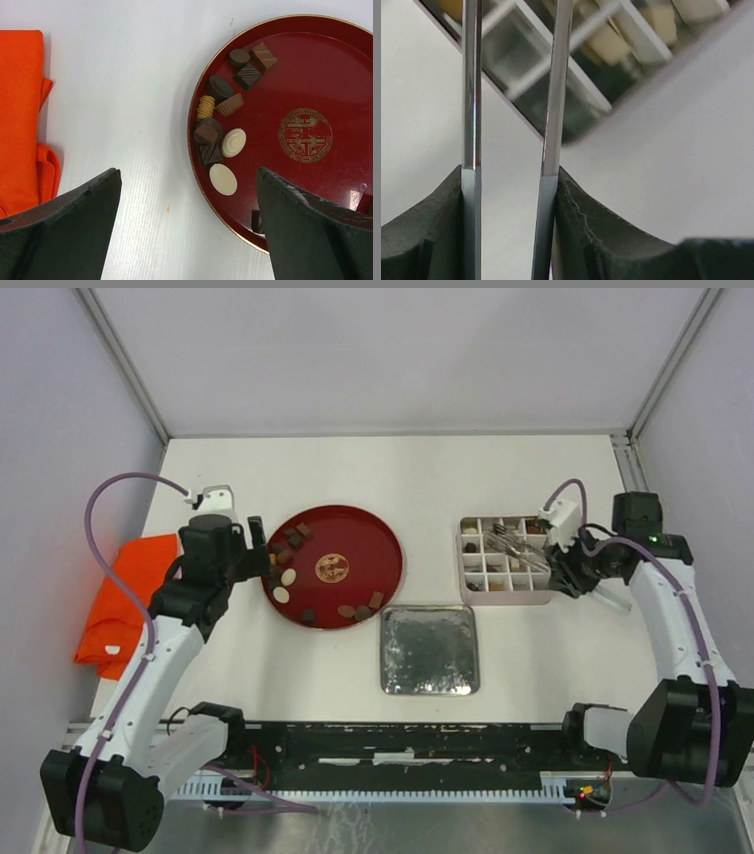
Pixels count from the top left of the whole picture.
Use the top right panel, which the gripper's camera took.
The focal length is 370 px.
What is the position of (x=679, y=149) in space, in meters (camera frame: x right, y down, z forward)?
(0.084, 0.007, 0.301)

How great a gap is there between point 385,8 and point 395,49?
28 millimetres

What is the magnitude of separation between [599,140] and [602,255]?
8.90 inches

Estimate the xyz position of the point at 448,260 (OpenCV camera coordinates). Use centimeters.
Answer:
(-3.0, 3.0, 9.0)

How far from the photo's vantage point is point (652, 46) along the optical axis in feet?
0.75

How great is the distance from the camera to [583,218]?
9.2 cm

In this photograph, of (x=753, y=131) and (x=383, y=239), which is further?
(x=753, y=131)

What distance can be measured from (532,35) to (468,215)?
0.538 ft

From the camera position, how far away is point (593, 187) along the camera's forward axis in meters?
0.30

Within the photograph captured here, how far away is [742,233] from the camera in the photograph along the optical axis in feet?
1.08

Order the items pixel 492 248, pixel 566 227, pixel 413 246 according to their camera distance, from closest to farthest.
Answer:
pixel 413 246 → pixel 566 227 → pixel 492 248

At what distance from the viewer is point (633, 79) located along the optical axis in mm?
263

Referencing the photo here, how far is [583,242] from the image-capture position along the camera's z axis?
0.08 metres

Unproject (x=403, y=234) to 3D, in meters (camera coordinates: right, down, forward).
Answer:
(-0.035, 0.020, 0.076)

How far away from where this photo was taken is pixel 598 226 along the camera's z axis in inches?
3.44

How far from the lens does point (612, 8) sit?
218 mm

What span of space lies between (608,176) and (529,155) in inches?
2.52

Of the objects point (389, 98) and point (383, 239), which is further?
point (389, 98)

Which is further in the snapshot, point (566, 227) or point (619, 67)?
point (619, 67)

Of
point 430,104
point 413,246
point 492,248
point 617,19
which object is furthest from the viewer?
point 492,248

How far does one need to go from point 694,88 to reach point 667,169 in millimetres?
65

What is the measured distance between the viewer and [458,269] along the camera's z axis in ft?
0.34
